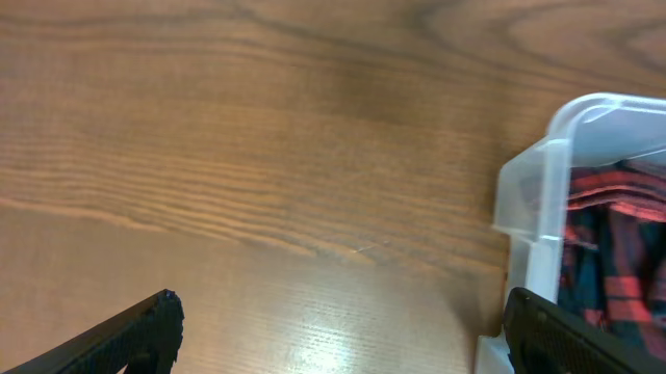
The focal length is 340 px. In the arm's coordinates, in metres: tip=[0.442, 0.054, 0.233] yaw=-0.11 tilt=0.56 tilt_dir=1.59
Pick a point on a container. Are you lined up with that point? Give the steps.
Container: at (607, 129)
Where the gripper would land: (352, 245)
Error right in the image ≈ 0.169 m
Error up in the image ≈ 0.087 m
Image right, in the arm's axes = (cos(yaw), sin(yaw)) = (cos(-0.11), sin(-0.11)) = (0.994, -0.110)
Image up, in the arm's axes = (-sin(yaw), cos(yaw)) = (0.110, 0.994)
Move = error right × image right + error up × image up = 0.169 × (0.994, -0.110) + 0.087 × (0.110, 0.994) = (0.178, 0.068) m
Goal = tip + move = (0.442, 0.054) + (0.178, 0.068) = (0.620, 0.122) m
Distance to move = √(0.178² + 0.068²) = 0.191 m
Lined up (within 0.02 m)? 0.191 ≥ 0.02, so no
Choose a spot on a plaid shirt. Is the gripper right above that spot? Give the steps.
Plaid shirt: at (614, 255)
Where the gripper would land: (352, 245)
Error right in the image ≈ 0.184 m
Error up in the image ≈ 0.003 m
Image right, in the arm's axes = (cos(yaw), sin(yaw)) = (cos(-0.11), sin(-0.11)) = (0.994, -0.110)
Image up, in the arm's axes = (-sin(yaw), cos(yaw)) = (0.110, 0.994)
Move = error right × image right + error up × image up = 0.184 × (0.994, -0.110) + 0.003 × (0.110, 0.994) = (0.183, -0.017) m
Goal = tip + move = (0.442, 0.054) + (0.183, -0.017) = (0.625, 0.037) m
Distance to move = √(0.183² + (-0.017)²) = 0.184 m
Lined up (within 0.02 m)? 0.184 ≥ 0.02, so no
